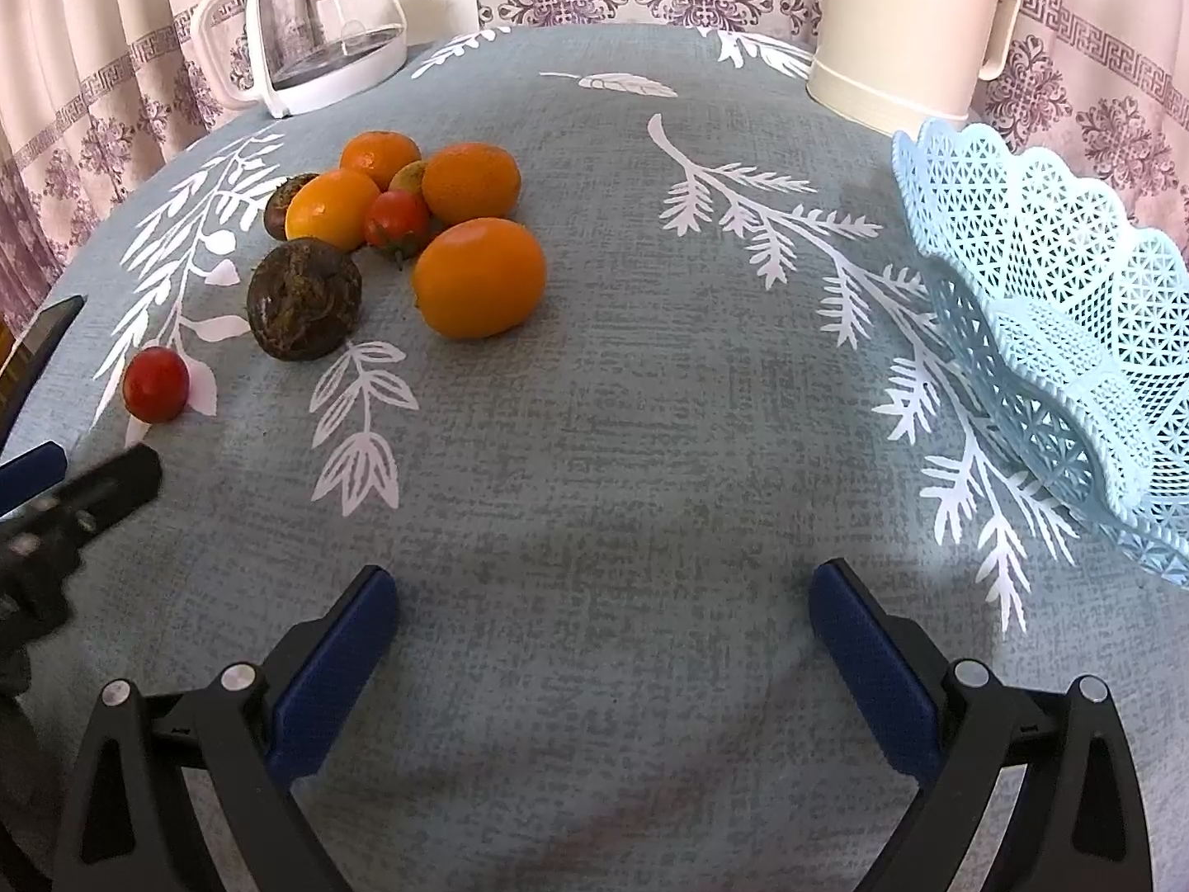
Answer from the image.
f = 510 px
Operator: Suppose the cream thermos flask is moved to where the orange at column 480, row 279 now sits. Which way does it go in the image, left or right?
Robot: left
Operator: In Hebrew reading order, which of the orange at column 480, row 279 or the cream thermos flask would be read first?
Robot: the cream thermos flask
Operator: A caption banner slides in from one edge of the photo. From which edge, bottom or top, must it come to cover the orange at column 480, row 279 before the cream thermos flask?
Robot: bottom
